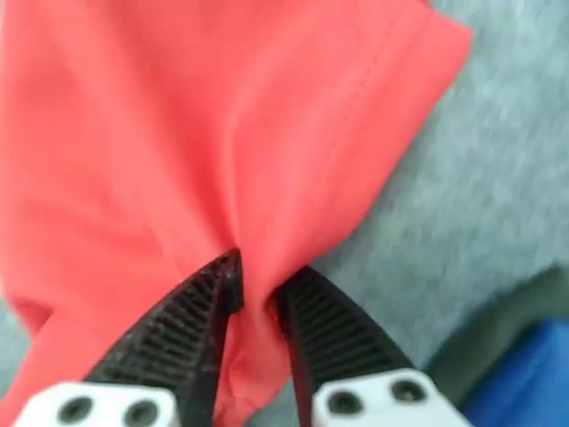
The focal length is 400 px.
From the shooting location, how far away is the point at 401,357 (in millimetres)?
87

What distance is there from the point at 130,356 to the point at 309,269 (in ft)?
0.188

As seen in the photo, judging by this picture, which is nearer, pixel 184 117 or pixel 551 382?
pixel 551 382

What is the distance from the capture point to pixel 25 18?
113 millimetres

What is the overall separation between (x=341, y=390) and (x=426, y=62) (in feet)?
0.313

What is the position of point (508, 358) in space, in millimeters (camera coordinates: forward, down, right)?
(112, 41, 63)

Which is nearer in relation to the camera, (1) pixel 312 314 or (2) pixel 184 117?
(1) pixel 312 314

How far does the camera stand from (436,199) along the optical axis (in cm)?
13.8

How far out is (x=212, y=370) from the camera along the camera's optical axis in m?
0.097

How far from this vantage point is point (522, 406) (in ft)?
0.332

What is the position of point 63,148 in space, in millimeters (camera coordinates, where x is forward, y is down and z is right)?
(127, -19, -67)

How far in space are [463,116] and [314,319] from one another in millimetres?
82

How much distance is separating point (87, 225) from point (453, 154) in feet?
0.402

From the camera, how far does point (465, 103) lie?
130 mm

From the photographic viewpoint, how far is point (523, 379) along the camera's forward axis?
0.337ft

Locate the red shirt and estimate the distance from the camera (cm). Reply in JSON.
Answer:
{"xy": [179, 133], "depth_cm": 12.6}

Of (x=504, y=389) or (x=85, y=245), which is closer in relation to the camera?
(x=504, y=389)

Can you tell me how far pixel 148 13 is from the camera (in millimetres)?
116
